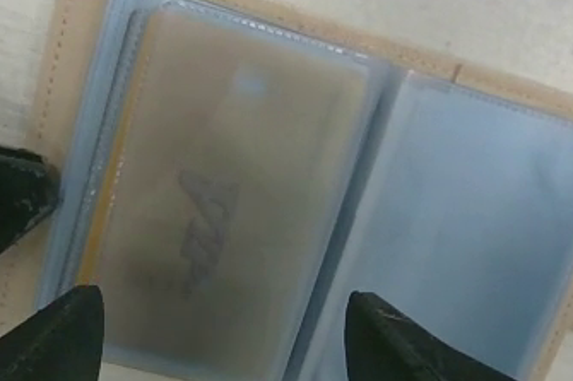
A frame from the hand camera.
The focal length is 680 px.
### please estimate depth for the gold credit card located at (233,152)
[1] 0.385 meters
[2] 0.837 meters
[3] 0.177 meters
3

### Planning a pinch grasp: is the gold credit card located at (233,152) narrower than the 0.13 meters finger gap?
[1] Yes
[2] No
1

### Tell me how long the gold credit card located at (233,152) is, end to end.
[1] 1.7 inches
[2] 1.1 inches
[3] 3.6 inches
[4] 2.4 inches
3

